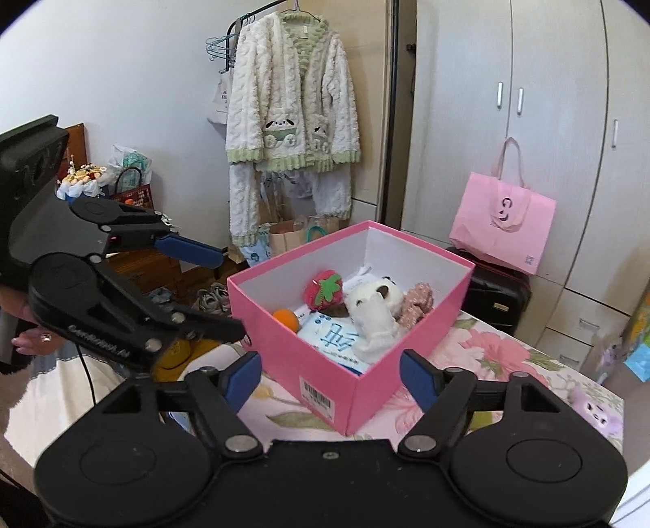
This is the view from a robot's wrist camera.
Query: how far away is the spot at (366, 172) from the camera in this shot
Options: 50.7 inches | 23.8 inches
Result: 50.7 inches
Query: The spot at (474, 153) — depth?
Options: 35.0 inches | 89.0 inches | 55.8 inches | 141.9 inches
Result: 35.0 inches
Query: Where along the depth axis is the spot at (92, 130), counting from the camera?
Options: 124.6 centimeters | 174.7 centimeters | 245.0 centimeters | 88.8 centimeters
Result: 88.8 centimeters
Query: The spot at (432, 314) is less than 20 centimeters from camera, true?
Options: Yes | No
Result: No
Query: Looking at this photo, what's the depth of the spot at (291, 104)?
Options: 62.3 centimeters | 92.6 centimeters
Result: 92.6 centimeters
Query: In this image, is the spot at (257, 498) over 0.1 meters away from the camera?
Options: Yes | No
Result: No
